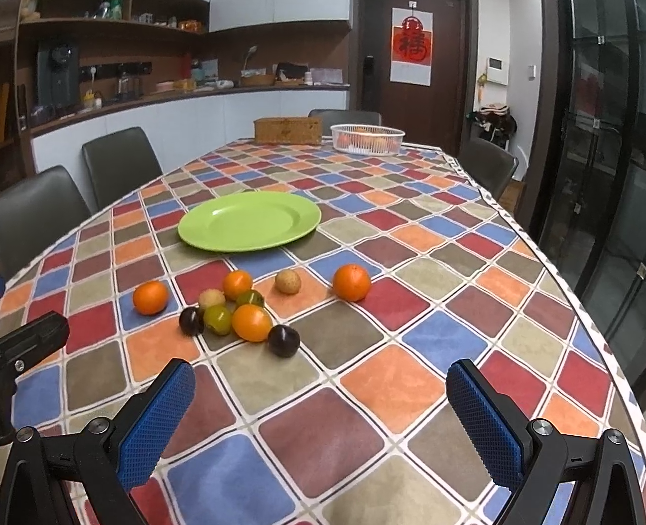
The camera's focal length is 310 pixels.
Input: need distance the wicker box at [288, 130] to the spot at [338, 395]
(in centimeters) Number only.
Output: 103.5
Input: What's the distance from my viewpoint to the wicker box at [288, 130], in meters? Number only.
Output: 1.060
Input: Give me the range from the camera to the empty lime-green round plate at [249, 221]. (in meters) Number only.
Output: 0.475
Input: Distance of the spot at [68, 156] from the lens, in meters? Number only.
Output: 0.798
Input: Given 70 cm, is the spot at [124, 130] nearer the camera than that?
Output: no
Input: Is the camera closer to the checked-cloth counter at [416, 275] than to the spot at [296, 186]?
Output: yes
